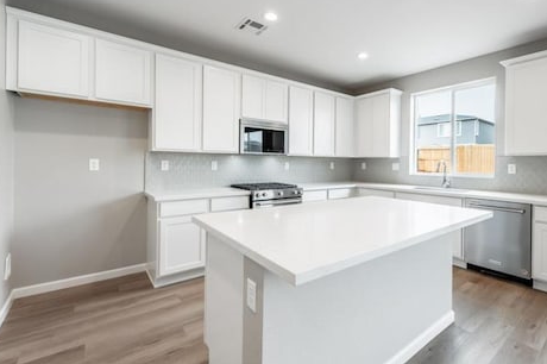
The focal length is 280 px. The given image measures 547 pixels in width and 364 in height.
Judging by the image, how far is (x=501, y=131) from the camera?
3.18 metres

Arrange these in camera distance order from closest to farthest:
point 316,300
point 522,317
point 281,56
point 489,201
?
point 316,300, point 522,317, point 489,201, point 281,56

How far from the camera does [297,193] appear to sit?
12.6 feet

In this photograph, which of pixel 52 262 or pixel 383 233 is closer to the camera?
pixel 383 233

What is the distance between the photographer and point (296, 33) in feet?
10.2

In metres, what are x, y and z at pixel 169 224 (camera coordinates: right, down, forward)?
(-1.01, 0.41, 3.03)

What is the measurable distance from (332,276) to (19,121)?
3153 mm

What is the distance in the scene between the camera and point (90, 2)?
9.04 ft

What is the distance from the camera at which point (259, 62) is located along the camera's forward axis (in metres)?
4.14

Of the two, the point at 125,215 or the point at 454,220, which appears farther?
the point at 125,215

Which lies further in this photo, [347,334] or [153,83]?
[153,83]

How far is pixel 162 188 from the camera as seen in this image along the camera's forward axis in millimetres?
3523

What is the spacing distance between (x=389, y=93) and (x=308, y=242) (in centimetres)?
392

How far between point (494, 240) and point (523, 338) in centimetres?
127

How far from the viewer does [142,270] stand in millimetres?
3496

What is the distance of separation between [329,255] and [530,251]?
2.91m

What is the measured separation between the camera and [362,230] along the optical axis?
4.68 ft

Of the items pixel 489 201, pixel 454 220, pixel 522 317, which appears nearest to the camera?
pixel 454 220

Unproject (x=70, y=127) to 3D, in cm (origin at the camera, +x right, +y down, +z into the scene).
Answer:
(-199, -57, 305)

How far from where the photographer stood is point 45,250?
9.94ft

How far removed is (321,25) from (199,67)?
1.49m

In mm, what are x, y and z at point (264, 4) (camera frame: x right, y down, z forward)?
(-64, -1691, 2546)

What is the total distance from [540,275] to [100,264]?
14.8ft
